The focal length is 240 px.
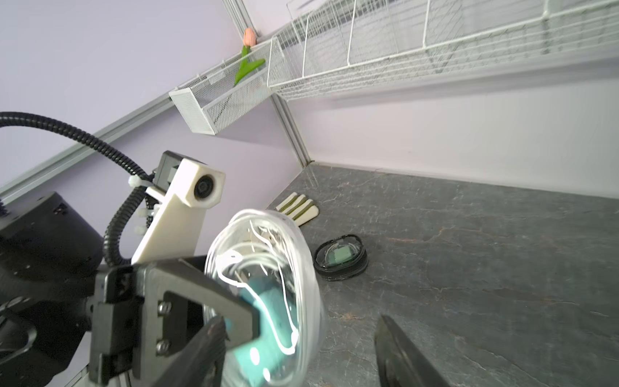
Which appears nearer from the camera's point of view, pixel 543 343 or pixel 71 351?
pixel 71 351

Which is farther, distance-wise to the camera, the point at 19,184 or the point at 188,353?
the point at 19,184

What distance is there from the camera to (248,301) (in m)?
0.14

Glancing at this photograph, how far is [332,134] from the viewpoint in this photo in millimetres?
758

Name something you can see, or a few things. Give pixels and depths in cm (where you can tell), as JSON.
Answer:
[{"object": "coiled white cable", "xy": [249, 260]}, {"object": "teal plug adapter", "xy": [268, 332], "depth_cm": 13.2}, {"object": "black-rimmed oval case", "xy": [342, 256], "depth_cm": 47.2}]

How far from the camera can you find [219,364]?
0.09 m

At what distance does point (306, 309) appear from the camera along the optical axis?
128 millimetres

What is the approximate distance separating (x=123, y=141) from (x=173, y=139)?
0.11 m

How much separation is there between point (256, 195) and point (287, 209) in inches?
5.37

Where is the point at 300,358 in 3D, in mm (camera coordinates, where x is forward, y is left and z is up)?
(129, 5, -82)

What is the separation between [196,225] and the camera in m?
0.18

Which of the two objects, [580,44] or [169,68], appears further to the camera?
[169,68]

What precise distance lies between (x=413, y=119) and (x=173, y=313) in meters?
0.57

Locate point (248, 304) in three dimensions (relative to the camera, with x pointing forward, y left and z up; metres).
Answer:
(0.137, 0.035, -0.059)

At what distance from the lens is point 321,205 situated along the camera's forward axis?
0.68 metres

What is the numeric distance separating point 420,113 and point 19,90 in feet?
2.59

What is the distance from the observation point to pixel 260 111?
0.78 m

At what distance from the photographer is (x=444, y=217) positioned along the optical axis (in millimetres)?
494
